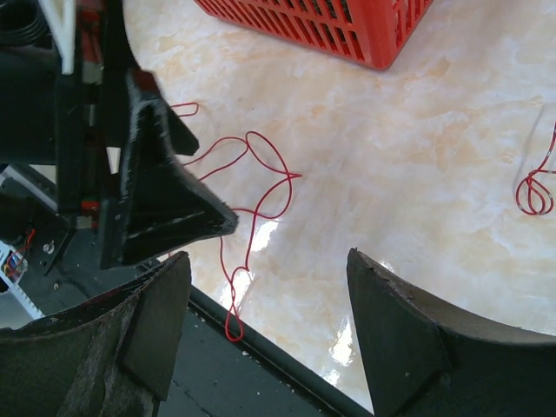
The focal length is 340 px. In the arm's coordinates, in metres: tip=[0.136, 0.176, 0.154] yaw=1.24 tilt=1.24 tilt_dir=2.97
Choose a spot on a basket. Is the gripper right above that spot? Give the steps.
Basket: at (366, 32)
Going straight down, the gripper lands at: (345, 290)
Gap right in the image ≈ 0.045 m
Gap up in the image ≈ 0.184 m
Image right, in the arm's axes = (cos(yaw), sin(yaw)) = (cos(1.24), sin(1.24)) = (0.325, 0.946)
Image up, in the arm's axes = (-sin(yaw), cos(yaw)) = (-0.946, 0.325)
Move = gap right × image right + gap up × image up = 0.045 × (0.325, 0.946) + 0.184 × (-0.946, 0.325) = (-0.159, 0.102) m
Goal = tip + move = (0.136, 0.176) + (-0.159, 0.102) = (-0.023, 0.278) m
Length of the move = √((-0.159)² + 0.102²) = 0.189 m
Lined up (within 0.02 m)? 0.189 ≥ 0.02, so no
